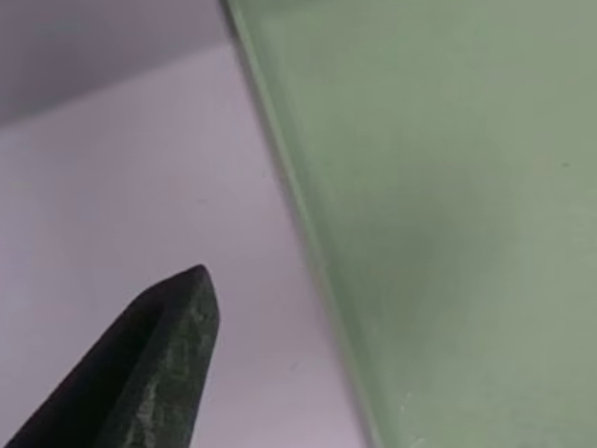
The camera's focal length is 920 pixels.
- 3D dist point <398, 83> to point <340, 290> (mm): 68
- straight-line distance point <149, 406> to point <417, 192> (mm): 202
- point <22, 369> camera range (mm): 329
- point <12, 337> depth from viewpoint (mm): 330
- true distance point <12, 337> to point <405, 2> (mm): 172
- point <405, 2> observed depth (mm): 299
